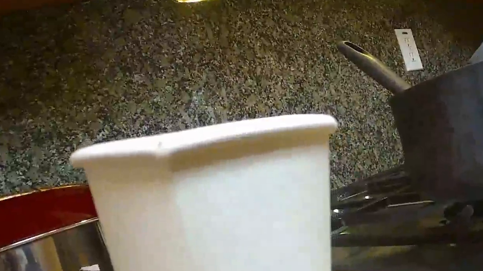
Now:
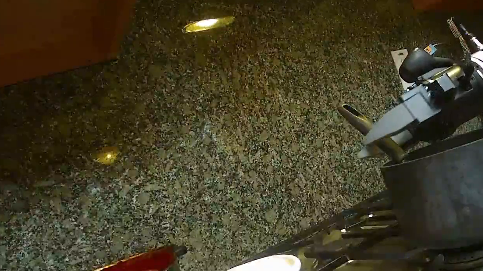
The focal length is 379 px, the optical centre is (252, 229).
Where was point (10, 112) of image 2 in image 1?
out of view
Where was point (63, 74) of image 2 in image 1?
[26, 11]
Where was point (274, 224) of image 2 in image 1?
hidden
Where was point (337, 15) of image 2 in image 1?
out of view
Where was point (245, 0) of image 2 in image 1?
out of view
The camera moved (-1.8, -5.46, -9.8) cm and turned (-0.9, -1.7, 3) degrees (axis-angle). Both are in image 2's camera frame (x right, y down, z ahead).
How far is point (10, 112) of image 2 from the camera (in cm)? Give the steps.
Match in image 1: out of view, so can't triangulate
Estimated depth ≈ 57.8 cm
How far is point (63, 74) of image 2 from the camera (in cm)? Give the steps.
Match in image 1: (26, 11)
Lens distortion: too large to triangulate
Estimated depth ≈ 61.8 cm
